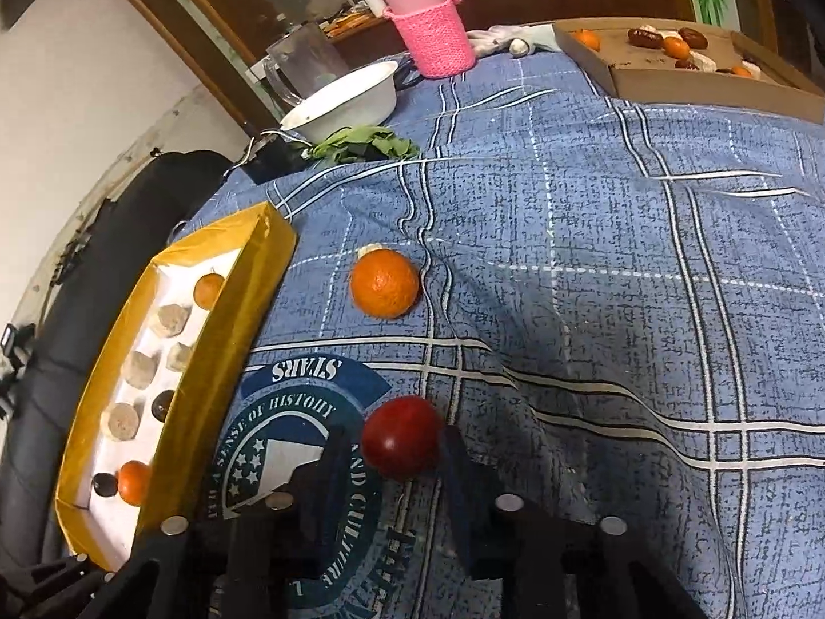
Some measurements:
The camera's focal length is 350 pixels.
Where in the image can you see a loose orange tangerine?
Answer: <386, 284>
Where in the image can you see a smooth round red fruit?
Answer: <402, 444>
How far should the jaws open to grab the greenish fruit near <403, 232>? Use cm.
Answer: I can't see the greenish fruit here.
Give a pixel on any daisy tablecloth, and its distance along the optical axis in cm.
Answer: I can't spot any daisy tablecloth.
